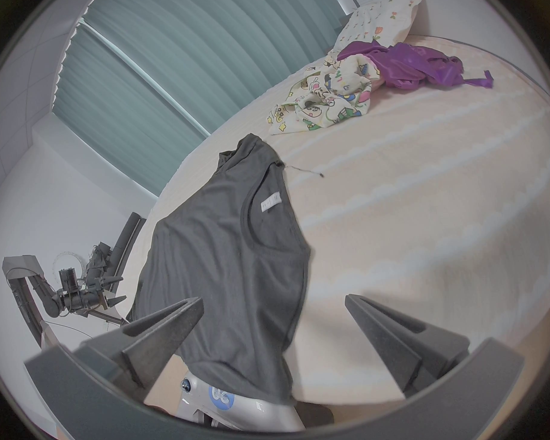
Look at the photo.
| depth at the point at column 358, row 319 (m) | 0.075 |
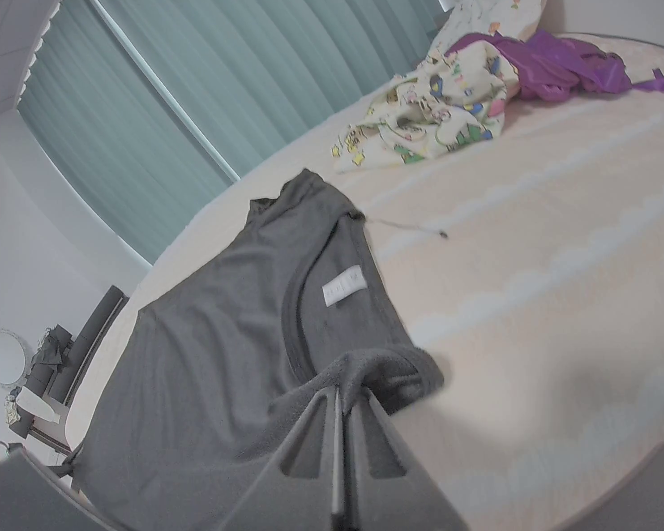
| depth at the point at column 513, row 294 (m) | 0.099 |
